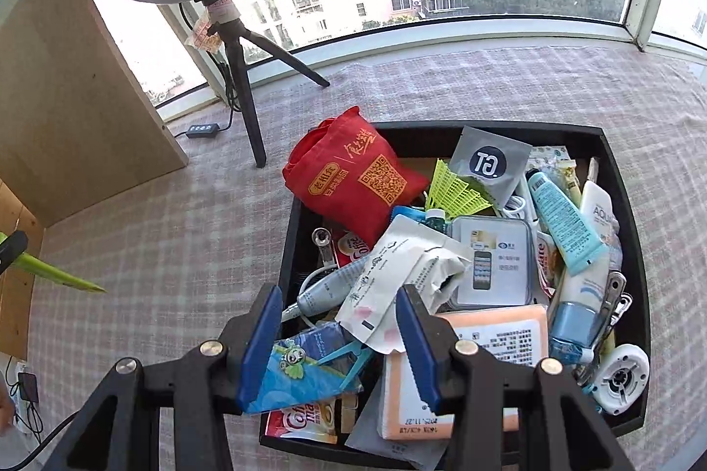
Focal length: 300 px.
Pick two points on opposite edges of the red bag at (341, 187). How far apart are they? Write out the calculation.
Real size ≈ 8.9 cm
Opposite edges: (317, 214), (386, 140)
Size in pixels = √((386 - 317)² + (214 - 140)²) = 101 px
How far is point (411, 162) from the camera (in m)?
0.314
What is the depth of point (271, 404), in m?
0.194
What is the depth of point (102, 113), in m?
0.312
